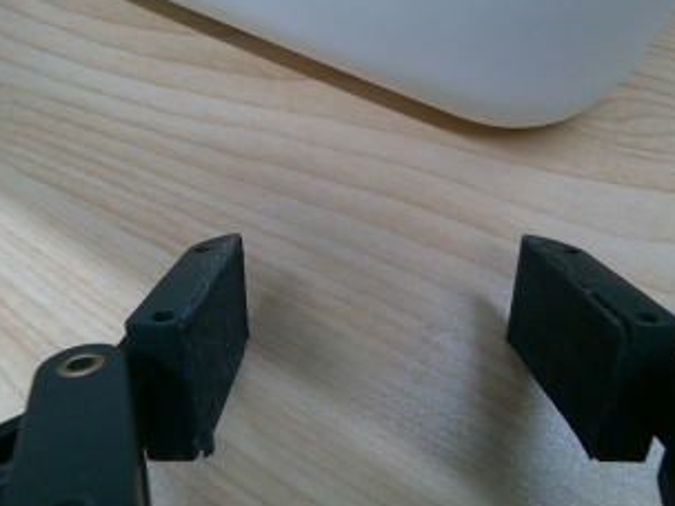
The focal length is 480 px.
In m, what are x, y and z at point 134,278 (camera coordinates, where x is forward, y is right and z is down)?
(0.113, -0.048, 0.006)

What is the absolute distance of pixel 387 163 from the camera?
13.0 cm

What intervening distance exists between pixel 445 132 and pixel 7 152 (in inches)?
4.76

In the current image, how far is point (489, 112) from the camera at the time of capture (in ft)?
0.40

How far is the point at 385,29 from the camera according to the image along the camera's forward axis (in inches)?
4.57

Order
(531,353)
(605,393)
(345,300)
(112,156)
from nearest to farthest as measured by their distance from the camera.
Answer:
1. (605,393)
2. (531,353)
3. (345,300)
4. (112,156)

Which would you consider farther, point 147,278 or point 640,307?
point 147,278

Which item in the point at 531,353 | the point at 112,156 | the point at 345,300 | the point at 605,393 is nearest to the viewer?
the point at 605,393

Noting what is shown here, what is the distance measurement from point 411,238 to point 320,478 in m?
0.06

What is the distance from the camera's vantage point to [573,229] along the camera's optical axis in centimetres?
11.9

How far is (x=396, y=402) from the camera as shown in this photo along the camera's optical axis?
0.10 metres

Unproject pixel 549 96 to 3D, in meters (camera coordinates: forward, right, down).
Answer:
(0.114, 0.050, -0.037)

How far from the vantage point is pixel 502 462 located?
93 millimetres

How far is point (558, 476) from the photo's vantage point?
9.2 centimetres

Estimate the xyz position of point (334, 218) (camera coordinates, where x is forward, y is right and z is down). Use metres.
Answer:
(0.121, -0.001, -0.009)

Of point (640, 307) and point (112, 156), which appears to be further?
point (112, 156)

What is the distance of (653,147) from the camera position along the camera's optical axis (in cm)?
13.2

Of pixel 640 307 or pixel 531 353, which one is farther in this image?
pixel 531 353

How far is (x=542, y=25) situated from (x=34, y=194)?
0.13 m

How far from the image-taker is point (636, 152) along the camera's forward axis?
132mm

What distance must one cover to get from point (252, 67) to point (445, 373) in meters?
0.11

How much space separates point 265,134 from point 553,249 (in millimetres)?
84
